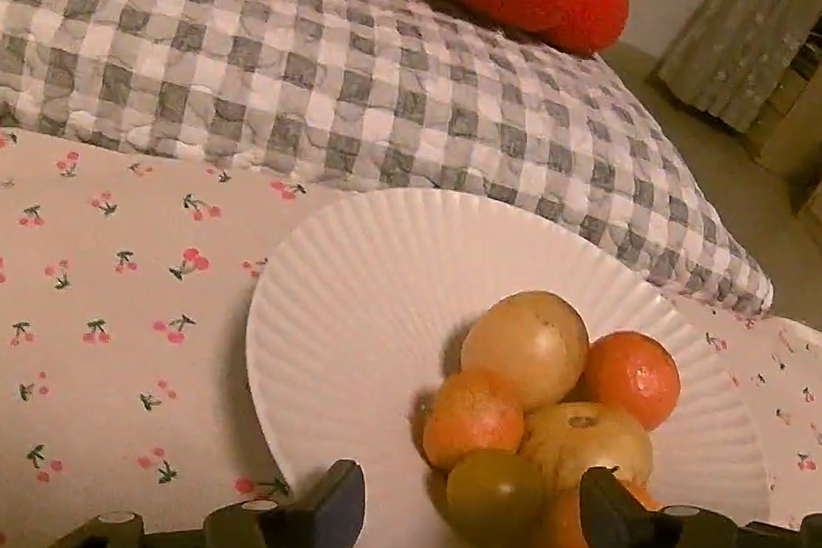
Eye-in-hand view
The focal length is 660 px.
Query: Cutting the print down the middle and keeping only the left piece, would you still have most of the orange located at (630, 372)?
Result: no
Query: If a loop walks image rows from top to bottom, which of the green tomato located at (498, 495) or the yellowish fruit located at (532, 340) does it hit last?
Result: the green tomato
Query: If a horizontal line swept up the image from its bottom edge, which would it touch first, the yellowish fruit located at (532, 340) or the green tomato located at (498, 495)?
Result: the green tomato
